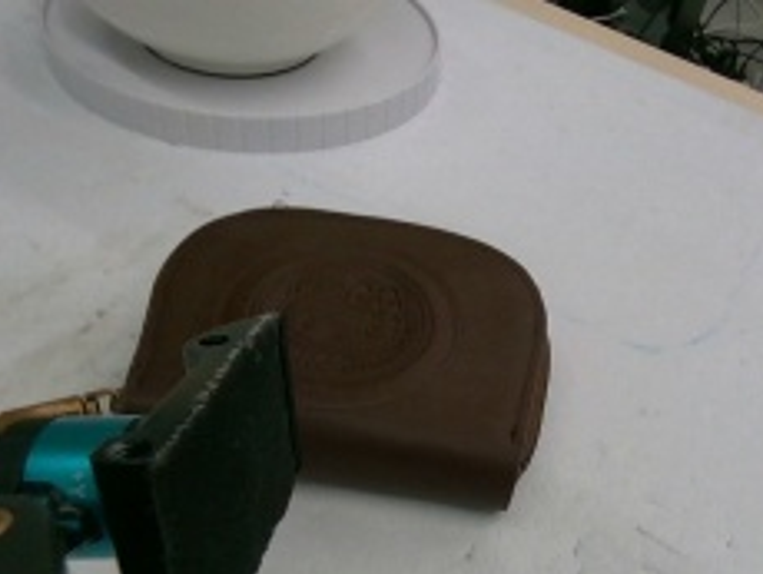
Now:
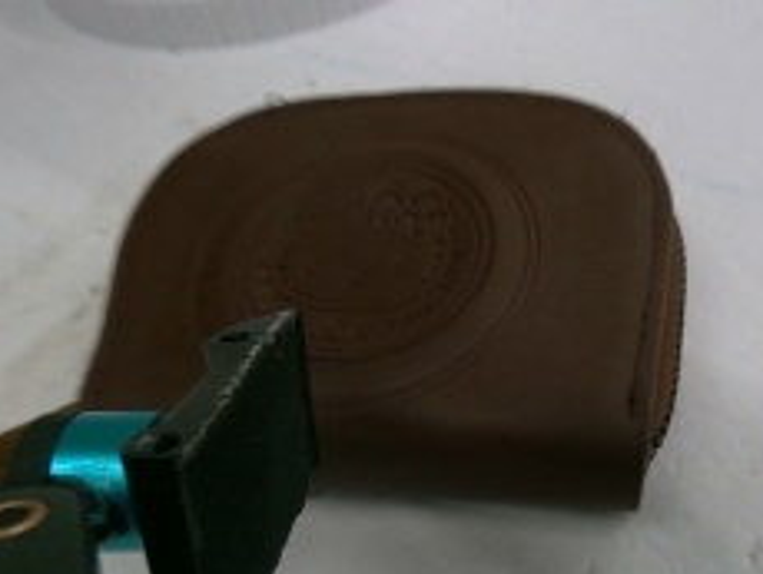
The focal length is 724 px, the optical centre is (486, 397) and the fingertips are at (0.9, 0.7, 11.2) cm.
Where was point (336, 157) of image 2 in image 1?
[324, 252]
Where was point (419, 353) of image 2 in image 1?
[378, 387]
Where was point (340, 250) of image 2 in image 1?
[326, 314]
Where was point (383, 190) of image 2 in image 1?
[358, 281]
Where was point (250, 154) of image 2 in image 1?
[260, 238]
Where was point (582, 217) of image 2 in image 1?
[490, 319]
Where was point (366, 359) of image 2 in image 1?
[341, 385]
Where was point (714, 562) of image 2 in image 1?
[551, 551]
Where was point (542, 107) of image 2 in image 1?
[468, 246]
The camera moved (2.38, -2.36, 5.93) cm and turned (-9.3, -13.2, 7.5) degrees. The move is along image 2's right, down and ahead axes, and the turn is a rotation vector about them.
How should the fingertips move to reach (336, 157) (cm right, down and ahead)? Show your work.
In image 1: (324, 252)
Lens distortion: small
Corrected for the turn = (324, 252) rotated by (9.3, 13.2, -7.5) degrees = (464, 143)
Parallax in x = 464 - 336 = 128 px
Pixels from centre = 464 - 486 = -22 px
Depth = (focal length · move right - pixels from centre · move ahead) / parallax = (724 · 2.38 - (-22) · 5.93) / 128 = (1723.12 - (-130.46)) / 128 = 1853.58 / 128 = 14.5 cm
Right of the camera = (x - centre x) · depth / focal length = (336 - 486) · 14.5 / 724 = -3.0 cm
Down from the camera = (y - centre y) · depth / focal length = (157 - 397) · 14.5 / 724 = -4.8 cm
From the fingertips = (right, down, depth) - fingertips = (-3.0, -4.8, 14.5) - (0.9, 0.7, 11.2) = (-3.9, -5.5, 3.3) cm
Would closing now pinch that exact spot? no
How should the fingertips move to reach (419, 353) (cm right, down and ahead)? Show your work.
In image 1: (378, 387)
Lens distortion: small
Corrected for the turn = (378, 387) rotated by (9.3, 13.2, -7.5) degrees = (537, 272)
Parallax in x = 537 - 419 = 118 px
Pixels from centre = 537 - 486 = 51 px
Depth = (focal length · move right - pixels from centre · move ahead) / parallax = (724 · 2.38 - 51 · 5.93) / 118 = (1723.12 - 302.43) / 118 = 1420.69 / 118 = 12.0 cm
Right of the camera = (x - centre x) · depth / focal length = (419 - 486) · 12.0 / 724 = -1.1 cm
Down from the camera = (y - centre y) · depth / focal length = (353 - 397) · 12.0 / 724 = -0.7 cm
From the fingertips = (right, down, depth) - fingertips = (-1.1, -0.7, 12.0) - (0.9, 0.7, 11.2) = (-2.0, -1.4, 0.8) cm
Would closing now pinch that exact spot? maybe
